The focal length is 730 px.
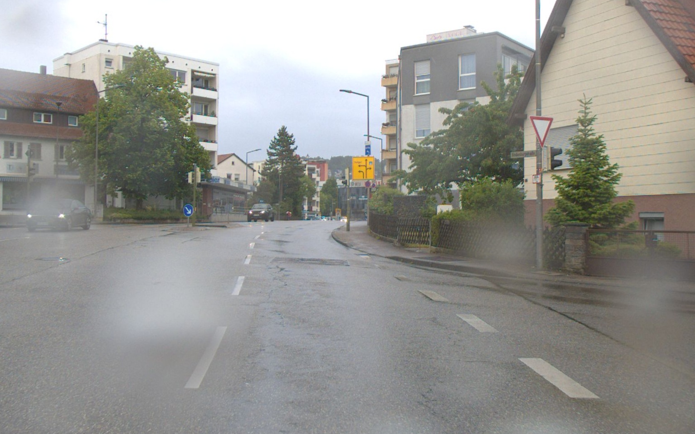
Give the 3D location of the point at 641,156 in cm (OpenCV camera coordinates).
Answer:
(809, -160, 2028)

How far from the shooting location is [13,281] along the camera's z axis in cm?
1276

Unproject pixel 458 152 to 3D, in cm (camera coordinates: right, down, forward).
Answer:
(411, -229, 2714)

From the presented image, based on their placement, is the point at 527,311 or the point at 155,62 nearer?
the point at 527,311

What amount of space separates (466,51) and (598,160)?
31743 millimetres

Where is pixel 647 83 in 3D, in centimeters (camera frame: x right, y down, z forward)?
(819, -347, 2006)

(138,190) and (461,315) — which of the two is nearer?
(461,315)

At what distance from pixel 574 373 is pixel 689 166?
553 inches

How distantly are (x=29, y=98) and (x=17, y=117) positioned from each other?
3314 mm

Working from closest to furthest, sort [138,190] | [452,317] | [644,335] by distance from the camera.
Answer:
[644,335]
[452,317]
[138,190]

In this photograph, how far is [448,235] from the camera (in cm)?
2145

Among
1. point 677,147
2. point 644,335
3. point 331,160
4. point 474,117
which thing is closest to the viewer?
point 644,335

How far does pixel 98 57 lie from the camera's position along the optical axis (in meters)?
71.4

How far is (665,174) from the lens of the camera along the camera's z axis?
19.5 m

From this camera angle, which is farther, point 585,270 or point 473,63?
point 473,63

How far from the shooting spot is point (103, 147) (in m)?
57.2

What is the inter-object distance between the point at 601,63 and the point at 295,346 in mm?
16926

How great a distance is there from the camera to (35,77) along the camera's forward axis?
67643 mm

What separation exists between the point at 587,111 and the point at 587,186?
6.05 ft

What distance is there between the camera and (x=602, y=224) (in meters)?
17.4

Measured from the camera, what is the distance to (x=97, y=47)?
71.4 meters

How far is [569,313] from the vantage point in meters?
10.6

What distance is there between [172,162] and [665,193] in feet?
151
